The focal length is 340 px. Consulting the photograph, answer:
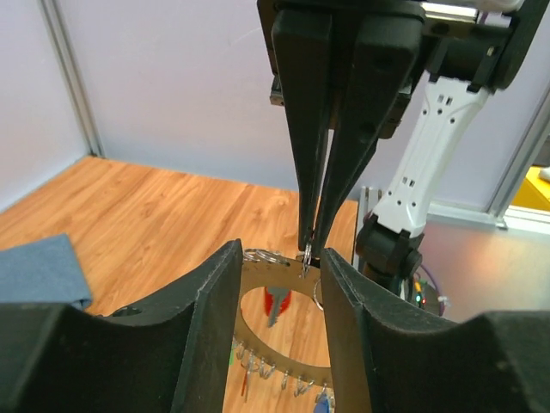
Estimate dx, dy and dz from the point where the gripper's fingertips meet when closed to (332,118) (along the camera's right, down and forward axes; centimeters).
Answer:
(2.5, -6.0, 0.5)

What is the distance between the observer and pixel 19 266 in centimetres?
54.1

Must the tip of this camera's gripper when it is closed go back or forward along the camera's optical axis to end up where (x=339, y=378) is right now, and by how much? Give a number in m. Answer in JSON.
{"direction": "back", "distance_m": 0.058}

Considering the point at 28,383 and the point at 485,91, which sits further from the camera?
the point at 485,91

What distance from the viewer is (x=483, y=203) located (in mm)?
748

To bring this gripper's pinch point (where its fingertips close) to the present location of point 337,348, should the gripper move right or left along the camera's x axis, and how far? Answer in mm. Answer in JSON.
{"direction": "right", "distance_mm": 17}

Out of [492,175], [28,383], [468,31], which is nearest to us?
[28,383]

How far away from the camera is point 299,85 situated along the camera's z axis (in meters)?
0.136

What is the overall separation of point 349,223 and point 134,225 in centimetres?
43.4

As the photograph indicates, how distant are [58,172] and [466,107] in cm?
86.6

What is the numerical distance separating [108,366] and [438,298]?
0.589 meters

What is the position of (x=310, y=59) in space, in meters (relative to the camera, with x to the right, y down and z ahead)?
(0.011, -0.056, 0.125)

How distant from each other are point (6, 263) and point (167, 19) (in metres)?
0.546

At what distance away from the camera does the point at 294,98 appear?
141mm

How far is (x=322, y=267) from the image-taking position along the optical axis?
0.130 meters

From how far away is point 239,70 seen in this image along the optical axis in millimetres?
713

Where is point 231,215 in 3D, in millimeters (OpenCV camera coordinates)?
(-102, 12, 704)

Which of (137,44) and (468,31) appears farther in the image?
(137,44)

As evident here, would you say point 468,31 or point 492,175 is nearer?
point 468,31

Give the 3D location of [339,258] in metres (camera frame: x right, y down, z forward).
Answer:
(0.021, 0.018, 0.121)

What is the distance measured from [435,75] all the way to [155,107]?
648 mm

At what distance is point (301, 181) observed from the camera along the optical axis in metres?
0.168

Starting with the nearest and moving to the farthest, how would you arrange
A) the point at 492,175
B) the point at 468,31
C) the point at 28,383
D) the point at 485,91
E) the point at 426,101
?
the point at 28,383 < the point at 468,31 < the point at 485,91 < the point at 426,101 < the point at 492,175

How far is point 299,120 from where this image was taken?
5.86 inches

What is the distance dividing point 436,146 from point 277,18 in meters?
0.345

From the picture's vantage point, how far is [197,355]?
0.076 metres

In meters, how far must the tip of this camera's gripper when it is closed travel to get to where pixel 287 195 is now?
0.623
